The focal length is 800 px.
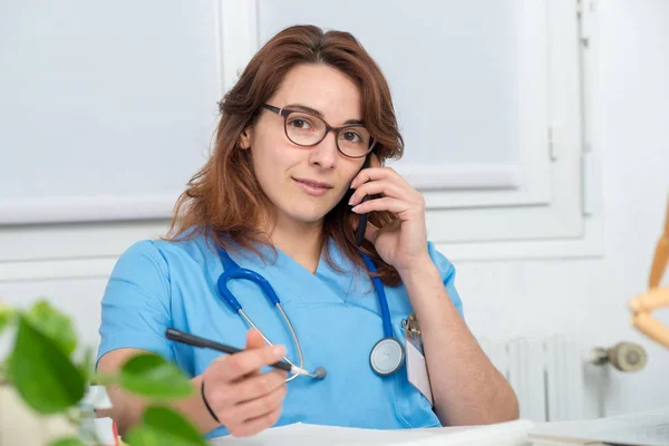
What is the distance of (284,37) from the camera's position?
1.49 m

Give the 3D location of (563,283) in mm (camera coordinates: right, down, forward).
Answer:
(626, 166, 2178)

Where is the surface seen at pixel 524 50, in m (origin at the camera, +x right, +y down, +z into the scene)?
(0.51, -0.47, 2.16)

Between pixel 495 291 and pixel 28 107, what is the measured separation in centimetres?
126

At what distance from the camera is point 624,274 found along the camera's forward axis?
222cm

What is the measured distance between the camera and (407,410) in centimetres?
135

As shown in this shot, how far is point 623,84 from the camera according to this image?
2209 millimetres

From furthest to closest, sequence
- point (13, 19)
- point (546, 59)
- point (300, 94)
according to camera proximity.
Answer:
point (546, 59) → point (13, 19) → point (300, 94)

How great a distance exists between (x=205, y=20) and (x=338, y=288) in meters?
0.85

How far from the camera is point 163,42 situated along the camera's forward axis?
1.93 m

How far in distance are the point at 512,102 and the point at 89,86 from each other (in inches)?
42.9

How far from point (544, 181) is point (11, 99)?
4.48 ft

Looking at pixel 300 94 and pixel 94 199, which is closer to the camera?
pixel 300 94

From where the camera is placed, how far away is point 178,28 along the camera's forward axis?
1935mm

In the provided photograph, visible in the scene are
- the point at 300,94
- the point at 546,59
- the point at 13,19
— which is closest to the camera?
the point at 300,94

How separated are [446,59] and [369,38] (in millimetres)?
215

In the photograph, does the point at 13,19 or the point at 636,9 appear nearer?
the point at 13,19

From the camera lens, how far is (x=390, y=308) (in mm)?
1456

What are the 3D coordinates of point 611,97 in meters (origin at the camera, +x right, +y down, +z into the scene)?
(0.77, -0.35, 2.20)

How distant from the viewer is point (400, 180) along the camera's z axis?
4.88 feet

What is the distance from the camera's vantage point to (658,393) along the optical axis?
226 centimetres

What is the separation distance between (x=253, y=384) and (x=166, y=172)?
119cm
